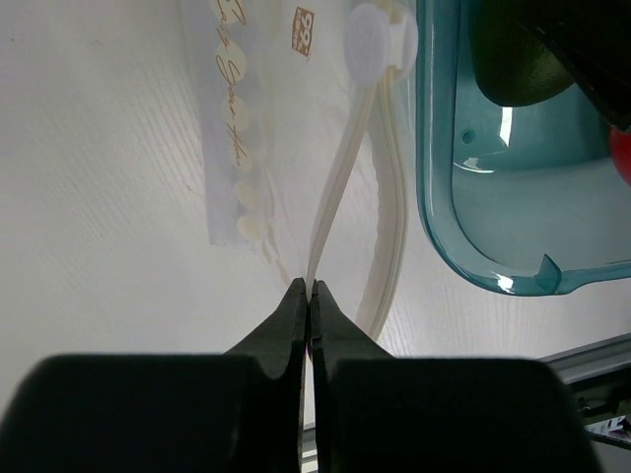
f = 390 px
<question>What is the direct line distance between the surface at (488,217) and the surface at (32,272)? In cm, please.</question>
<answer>Around 30.7 centimetres.</answer>
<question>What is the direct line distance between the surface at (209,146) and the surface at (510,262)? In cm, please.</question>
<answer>Around 18.1 centimetres.</answer>
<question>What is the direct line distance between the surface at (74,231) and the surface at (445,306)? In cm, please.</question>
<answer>Around 28.1 centimetres.</answer>
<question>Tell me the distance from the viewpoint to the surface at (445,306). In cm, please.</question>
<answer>About 32.0 centimetres.</answer>
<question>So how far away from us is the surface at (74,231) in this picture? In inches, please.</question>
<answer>The surface at (74,231) sits about 9.7 inches away.</answer>
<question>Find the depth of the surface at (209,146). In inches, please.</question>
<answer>About 9.0 inches.</answer>
